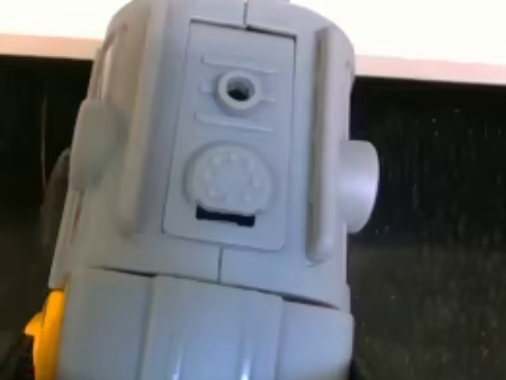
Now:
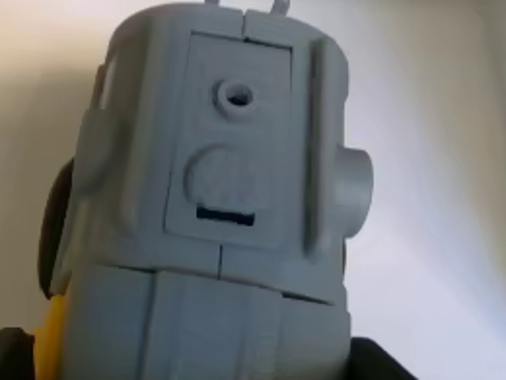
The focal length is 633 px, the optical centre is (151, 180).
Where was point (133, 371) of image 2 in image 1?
moved
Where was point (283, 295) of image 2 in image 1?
moved
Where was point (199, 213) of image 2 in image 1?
moved
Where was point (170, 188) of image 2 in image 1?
moved
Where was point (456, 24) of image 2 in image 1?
out of view
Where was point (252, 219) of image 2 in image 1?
moved
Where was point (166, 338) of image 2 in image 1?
moved
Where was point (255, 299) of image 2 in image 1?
moved
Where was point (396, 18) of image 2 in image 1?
out of view
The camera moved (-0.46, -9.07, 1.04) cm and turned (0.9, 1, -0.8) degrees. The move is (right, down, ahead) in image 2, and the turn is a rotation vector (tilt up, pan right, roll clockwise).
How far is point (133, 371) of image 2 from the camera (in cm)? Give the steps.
In image 1: it moved, so can't triangulate
Depth ≈ 8.2 cm
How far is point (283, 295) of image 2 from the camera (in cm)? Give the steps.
In image 1: it moved, so can't triangulate
Depth ≈ 8.8 cm
